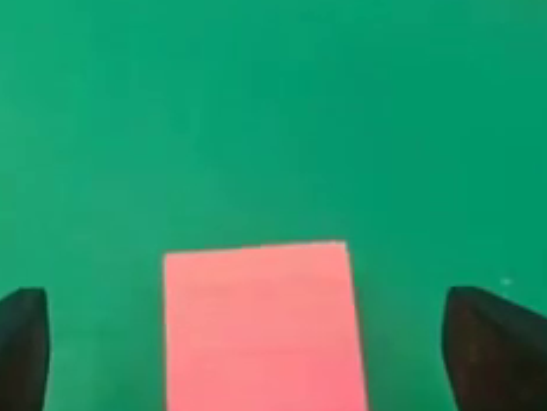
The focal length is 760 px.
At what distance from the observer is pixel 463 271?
0.489 ft

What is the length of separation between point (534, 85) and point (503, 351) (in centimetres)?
8.7

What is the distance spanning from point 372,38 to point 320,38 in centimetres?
1.1

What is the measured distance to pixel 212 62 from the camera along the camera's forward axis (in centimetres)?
17.0

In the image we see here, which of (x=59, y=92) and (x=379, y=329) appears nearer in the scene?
(x=379, y=329)

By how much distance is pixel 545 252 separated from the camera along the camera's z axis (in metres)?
0.150

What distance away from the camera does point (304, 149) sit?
16.1 cm

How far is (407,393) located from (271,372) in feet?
0.093

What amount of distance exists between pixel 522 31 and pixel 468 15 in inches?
0.46

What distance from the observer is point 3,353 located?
0.081 metres

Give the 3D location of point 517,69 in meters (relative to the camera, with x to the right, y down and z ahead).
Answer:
(0.050, -0.029, 0.166)

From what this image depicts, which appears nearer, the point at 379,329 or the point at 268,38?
the point at 379,329

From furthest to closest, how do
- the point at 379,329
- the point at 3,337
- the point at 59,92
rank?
the point at 59,92
the point at 379,329
the point at 3,337

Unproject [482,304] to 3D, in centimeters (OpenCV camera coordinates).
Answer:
(2.6, 1.3, 10.2)

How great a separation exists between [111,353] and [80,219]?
0.030 meters

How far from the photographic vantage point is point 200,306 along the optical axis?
0.131 metres

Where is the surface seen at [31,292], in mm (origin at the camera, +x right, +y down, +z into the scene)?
(-33, 12, 100)

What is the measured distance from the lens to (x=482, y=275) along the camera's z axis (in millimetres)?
148

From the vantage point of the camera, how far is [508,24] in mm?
171

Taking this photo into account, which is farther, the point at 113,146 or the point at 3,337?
the point at 113,146

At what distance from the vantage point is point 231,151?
6.34 inches

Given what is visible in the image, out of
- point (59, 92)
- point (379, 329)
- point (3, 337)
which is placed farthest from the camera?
point (59, 92)

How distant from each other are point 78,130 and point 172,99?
0.86 inches
